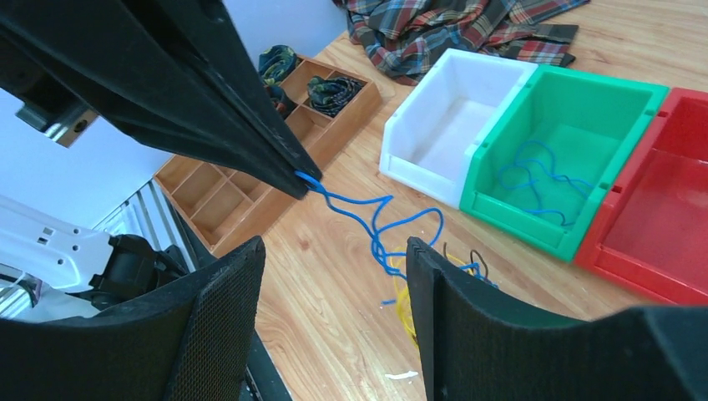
Which half of the frame is the worse place to drop a tool that must not touch the part of the glossy red bin at pixel (644,242), right or left?
Options: left | right
=> right
Where would you grab the bright green bin at pixel (579,112), its left or right side, to pull it in toward the middle of the image?
Options: right | left
=> left
Sliding the bright green bin at pixel (579,112) straight sideways out of the frame, which way is the shorter trip, right or left?
Options: left | right
=> right
